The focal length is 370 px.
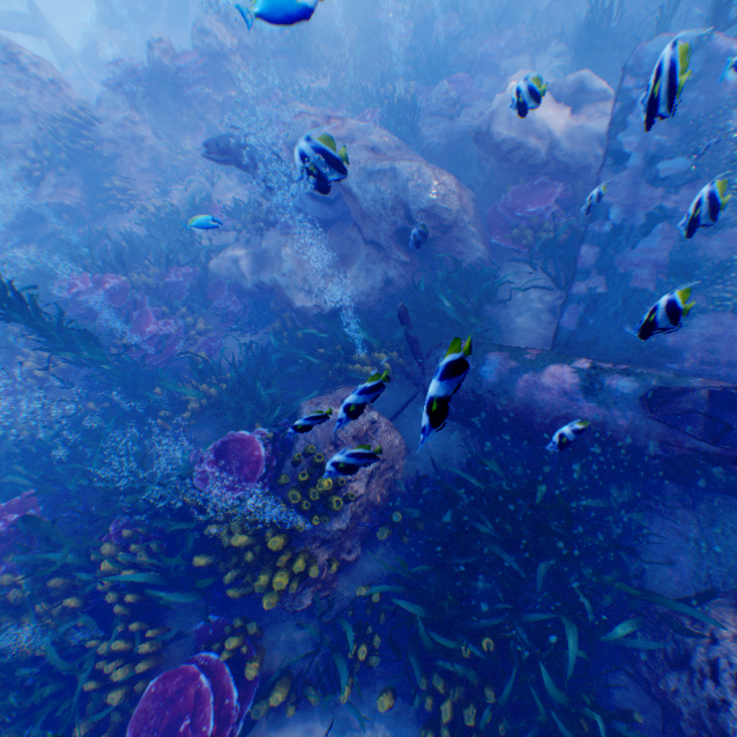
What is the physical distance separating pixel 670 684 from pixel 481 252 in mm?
7136

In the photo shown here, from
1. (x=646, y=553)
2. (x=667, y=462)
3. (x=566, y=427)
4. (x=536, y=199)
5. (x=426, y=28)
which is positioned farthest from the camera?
(x=426, y=28)

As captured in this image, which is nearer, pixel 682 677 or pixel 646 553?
pixel 682 677

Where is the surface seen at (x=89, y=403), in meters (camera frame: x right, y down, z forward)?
(-6.24, 0.78, 8.27)

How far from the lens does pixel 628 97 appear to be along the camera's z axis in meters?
6.37

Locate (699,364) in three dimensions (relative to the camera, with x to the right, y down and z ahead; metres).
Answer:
(4.83, -0.06, 5.39)

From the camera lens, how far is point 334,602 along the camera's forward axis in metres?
5.16

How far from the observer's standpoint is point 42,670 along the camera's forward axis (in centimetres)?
461

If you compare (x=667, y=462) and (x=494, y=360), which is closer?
(x=667, y=462)

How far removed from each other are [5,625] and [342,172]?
7.47m

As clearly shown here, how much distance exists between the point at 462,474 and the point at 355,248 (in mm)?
5701

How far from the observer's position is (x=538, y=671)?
4072 millimetres

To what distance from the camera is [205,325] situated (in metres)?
9.43

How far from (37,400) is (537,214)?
12109mm

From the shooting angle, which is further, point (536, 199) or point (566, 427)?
point (536, 199)

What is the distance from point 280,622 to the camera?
5.06 meters

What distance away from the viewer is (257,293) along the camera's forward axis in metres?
10.2

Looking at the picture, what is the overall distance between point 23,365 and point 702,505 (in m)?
12.8

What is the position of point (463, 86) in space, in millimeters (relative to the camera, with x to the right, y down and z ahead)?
(2961, -8776, 11471)

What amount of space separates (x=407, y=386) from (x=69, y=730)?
662cm

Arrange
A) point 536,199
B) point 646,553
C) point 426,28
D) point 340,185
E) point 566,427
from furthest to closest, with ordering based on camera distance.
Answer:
point 426,28 → point 340,185 → point 536,199 → point 646,553 → point 566,427

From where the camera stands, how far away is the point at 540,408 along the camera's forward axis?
16.6 ft

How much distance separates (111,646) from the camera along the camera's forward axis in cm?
466
